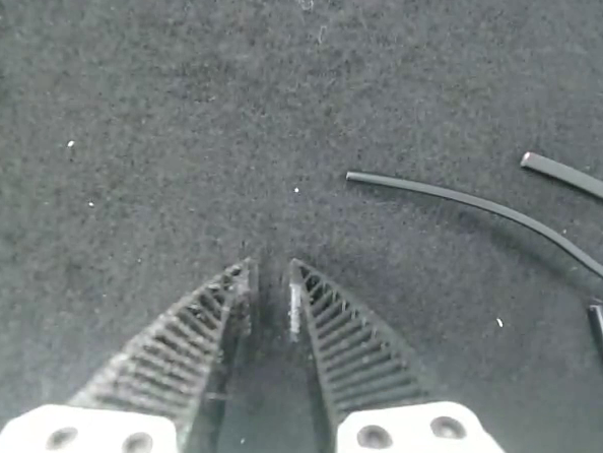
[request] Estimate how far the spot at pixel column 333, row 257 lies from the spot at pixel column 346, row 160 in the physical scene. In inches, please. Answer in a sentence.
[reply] My estimate is 1.1 inches.
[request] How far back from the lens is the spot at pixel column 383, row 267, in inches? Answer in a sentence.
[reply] It's roughly 5.5 inches from the lens.
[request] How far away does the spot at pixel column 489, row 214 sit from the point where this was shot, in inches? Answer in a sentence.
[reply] It's 5.7 inches away.
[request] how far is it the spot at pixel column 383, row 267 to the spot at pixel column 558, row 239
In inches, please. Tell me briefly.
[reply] approx 2.2 inches
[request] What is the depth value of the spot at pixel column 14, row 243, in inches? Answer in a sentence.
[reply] It's about 4.8 inches away.
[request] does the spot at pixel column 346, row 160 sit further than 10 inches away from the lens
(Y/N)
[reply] N
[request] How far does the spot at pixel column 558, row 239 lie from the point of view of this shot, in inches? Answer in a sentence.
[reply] It's about 5.7 inches away.
